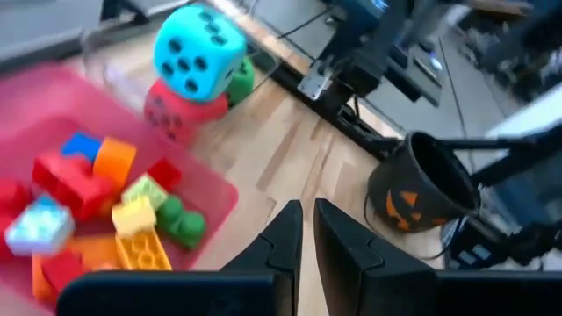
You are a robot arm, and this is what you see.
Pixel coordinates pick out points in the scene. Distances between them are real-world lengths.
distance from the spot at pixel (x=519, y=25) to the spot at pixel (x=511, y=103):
474 centimetres
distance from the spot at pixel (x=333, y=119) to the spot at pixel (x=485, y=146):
32 centimetres
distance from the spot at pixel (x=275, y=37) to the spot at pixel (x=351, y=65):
28 centimetres
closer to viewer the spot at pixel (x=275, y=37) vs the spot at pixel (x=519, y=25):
the spot at pixel (x=519, y=25)
